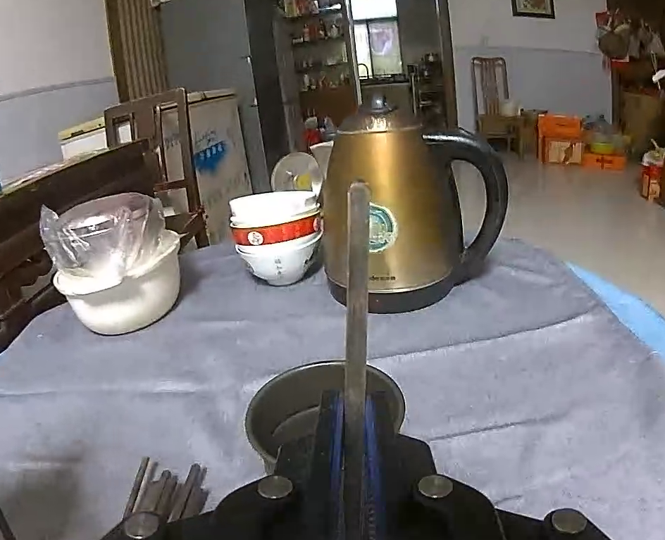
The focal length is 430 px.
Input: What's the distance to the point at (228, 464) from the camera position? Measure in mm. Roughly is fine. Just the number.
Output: 302
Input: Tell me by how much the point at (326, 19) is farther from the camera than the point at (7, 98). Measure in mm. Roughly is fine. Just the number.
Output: 2732
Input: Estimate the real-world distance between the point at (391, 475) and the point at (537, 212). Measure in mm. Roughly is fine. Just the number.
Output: 2707
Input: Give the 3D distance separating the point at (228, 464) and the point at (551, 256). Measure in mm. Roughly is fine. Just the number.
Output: 487
